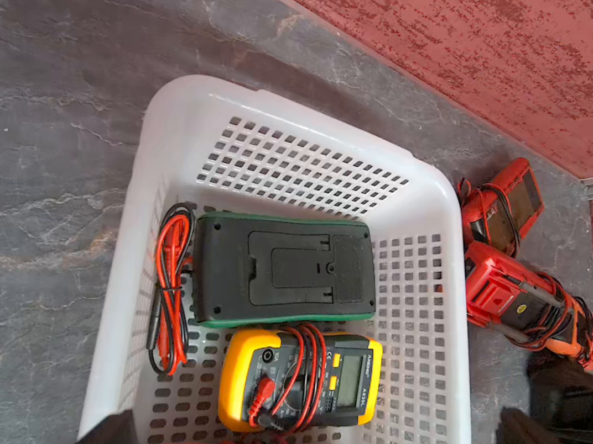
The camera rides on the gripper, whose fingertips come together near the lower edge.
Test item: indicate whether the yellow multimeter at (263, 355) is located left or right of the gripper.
Should be left.
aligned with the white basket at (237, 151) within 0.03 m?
no
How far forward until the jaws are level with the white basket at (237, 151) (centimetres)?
It's 20.2 cm.
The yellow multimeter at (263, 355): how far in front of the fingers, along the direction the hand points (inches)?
5.2 in forward.
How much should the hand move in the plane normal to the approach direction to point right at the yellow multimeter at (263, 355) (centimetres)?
The gripper should go 3.5 cm left and 11.2 cm down.
